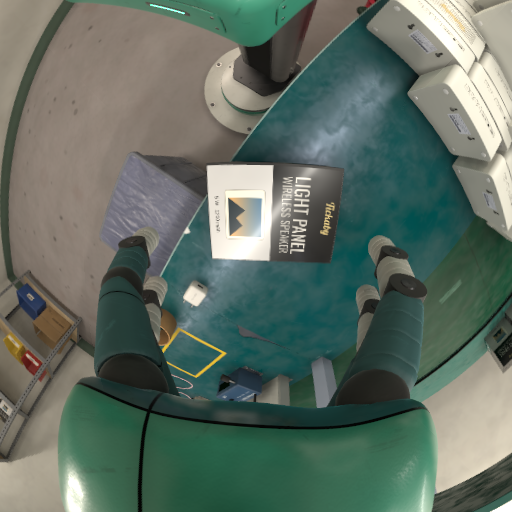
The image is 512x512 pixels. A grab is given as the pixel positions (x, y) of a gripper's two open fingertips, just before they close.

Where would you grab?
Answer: [[184, 283], [208, 298]]

